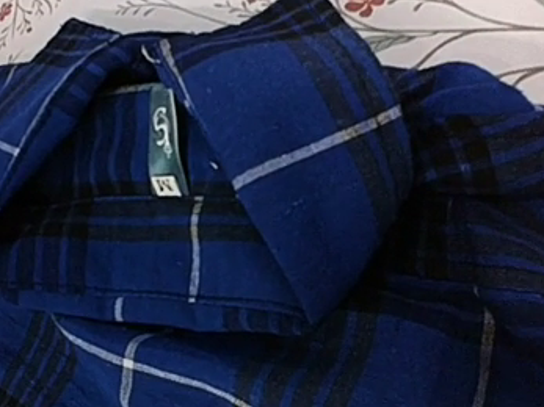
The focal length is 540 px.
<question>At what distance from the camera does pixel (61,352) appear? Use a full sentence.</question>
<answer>Pixel (61,352) sits 19.0 centimetres from the camera.</answer>
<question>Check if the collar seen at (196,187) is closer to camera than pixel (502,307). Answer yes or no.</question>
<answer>No</answer>
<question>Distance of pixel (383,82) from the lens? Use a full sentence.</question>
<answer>From the viewpoint of this photo, pixel (383,82) is 14.0 centimetres away.</answer>
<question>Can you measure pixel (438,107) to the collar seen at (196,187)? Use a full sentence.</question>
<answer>In the real scene, pixel (438,107) and the collar seen at (196,187) are separated by 8.1 centimetres, point to point.</answer>
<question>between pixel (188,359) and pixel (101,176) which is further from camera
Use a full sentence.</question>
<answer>Out of pixel (188,359) and pixel (101,176), the one further from the camera is pixel (101,176).</answer>
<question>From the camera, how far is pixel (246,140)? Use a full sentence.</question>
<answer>Along the camera's viewing axis, pixel (246,140) is 14.3 centimetres out.</answer>
